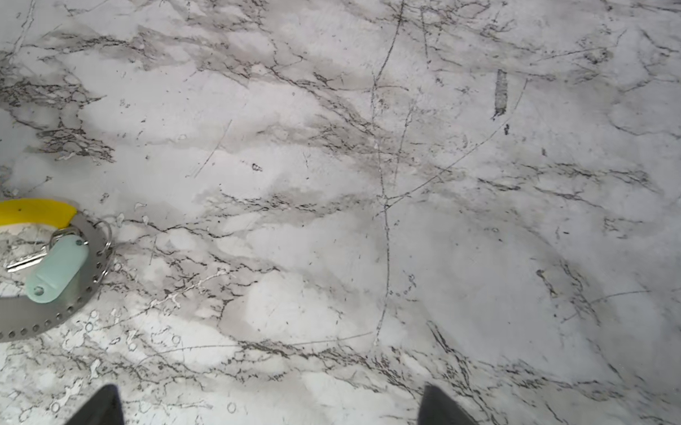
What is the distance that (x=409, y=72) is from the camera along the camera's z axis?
0.326 meters

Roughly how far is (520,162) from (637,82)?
0.416ft

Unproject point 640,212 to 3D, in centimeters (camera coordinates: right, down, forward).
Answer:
(20.9, -0.2, 31.7)

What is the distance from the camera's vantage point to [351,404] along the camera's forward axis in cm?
24.7

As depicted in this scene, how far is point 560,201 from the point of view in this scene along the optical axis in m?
0.311

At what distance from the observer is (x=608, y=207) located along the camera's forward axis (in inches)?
12.40

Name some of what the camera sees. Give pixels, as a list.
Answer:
- keyring [5,319]

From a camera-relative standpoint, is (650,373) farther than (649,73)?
No

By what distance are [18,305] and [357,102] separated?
0.286m

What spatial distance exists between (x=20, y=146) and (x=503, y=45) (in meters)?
0.406

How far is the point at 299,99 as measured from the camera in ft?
0.997

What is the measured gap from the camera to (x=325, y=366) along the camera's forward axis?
0.823 feet

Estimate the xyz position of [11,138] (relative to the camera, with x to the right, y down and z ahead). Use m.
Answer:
(-0.262, -0.054, 0.256)

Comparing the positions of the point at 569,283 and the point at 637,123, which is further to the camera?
the point at 637,123

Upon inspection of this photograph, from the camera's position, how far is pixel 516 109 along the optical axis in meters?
0.329

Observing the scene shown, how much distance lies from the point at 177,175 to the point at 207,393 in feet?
0.473

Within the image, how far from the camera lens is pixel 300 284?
26.3cm
